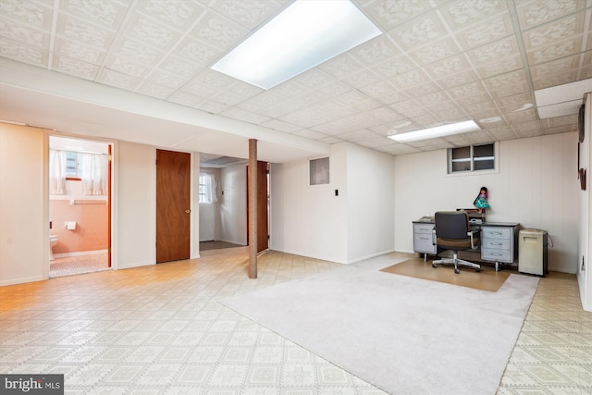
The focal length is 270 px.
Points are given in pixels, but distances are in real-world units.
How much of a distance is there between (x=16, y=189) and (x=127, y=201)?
4.76 ft

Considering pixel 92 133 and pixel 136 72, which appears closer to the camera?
pixel 136 72

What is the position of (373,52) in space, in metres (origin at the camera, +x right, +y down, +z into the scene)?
(0.65, -1.22, 2.24)

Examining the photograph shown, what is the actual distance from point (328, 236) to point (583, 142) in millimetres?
4031

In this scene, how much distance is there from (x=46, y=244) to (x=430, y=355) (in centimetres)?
535

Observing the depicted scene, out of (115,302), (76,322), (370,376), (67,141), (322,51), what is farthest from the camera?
(67,141)

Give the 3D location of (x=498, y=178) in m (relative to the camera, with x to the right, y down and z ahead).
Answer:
(4.04, -0.37, 5.33)

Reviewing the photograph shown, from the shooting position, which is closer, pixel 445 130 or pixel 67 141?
pixel 445 130

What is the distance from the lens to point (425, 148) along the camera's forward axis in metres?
5.91

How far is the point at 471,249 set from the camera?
4.69m

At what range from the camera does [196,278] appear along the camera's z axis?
166 inches

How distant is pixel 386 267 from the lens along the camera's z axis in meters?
4.99

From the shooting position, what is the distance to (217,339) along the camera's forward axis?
7.62 feet

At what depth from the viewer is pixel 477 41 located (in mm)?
2096

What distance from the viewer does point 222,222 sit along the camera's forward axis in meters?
8.73

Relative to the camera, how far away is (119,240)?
4.87 metres

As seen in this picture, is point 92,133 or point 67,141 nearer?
point 92,133

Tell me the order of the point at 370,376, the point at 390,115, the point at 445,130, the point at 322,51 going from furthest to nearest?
the point at 445,130, the point at 390,115, the point at 322,51, the point at 370,376

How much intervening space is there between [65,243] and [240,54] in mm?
6370

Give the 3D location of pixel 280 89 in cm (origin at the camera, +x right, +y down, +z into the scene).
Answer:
(-17, -120, 296)

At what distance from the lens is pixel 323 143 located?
18.1 feet

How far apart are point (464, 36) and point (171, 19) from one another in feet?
7.09

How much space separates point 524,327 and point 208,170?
325 inches
